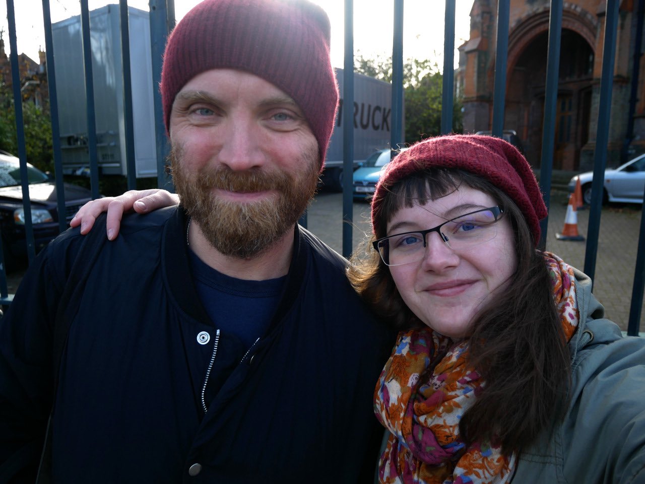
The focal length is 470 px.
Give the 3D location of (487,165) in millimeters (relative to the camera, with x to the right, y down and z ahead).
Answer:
(490, -227, 1393)

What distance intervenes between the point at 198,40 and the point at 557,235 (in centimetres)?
969

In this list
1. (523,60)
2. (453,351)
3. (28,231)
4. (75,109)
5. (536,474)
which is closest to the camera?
(536,474)

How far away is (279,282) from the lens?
1.69m

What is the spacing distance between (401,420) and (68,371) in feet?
3.40

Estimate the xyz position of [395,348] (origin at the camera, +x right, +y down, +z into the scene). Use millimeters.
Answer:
(250, 365, 1609)

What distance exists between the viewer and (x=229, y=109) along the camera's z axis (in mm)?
1545

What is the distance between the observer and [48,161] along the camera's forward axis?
1185cm

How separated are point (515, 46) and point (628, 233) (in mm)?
13745

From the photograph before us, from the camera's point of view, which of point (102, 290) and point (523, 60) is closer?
point (102, 290)

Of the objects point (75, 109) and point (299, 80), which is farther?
point (75, 109)

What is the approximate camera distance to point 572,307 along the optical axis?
1.32 meters

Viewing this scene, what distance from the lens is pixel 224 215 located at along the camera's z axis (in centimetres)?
155

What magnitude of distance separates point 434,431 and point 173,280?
94cm

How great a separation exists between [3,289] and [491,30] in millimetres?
23283

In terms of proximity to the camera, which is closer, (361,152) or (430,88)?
(361,152)

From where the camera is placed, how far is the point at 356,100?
15.9 meters

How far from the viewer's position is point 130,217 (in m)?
1.76

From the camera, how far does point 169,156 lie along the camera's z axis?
71.9 inches

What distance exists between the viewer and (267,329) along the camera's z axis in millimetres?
1519

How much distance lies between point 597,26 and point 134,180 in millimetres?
20240

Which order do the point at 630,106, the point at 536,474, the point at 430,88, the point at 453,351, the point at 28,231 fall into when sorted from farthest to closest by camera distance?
the point at 430,88
the point at 630,106
the point at 28,231
the point at 453,351
the point at 536,474

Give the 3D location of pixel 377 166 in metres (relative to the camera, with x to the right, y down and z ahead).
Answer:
(1.71, -2.32, 14.52)
